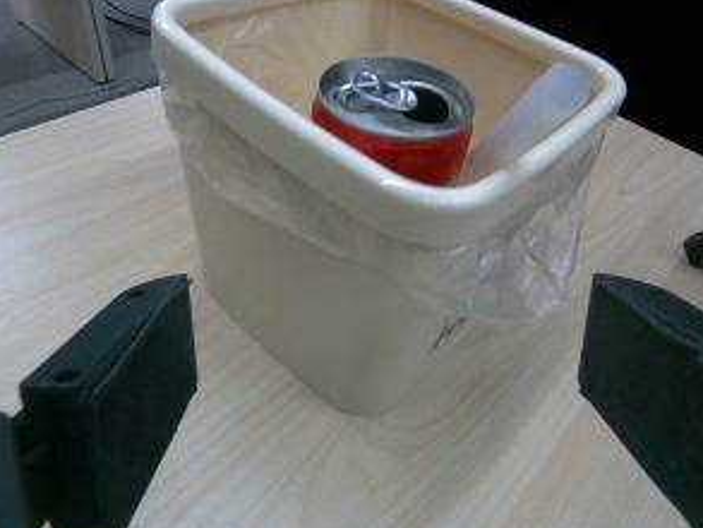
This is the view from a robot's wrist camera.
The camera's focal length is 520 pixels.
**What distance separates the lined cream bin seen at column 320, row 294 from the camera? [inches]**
8.3 inches or so.

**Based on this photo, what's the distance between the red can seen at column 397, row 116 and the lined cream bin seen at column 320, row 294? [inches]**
They're about 3.0 inches apart.

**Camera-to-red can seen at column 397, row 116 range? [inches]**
About 6.7 inches from the camera.

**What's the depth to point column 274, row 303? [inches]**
Point column 274, row 303 sits about 9.6 inches away.

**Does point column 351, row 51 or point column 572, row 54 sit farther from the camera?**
Point column 351, row 51 sits farther back.

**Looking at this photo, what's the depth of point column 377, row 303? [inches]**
About 7.6 inches.

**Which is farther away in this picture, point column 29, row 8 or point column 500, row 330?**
My answer is point column 29, row 8.

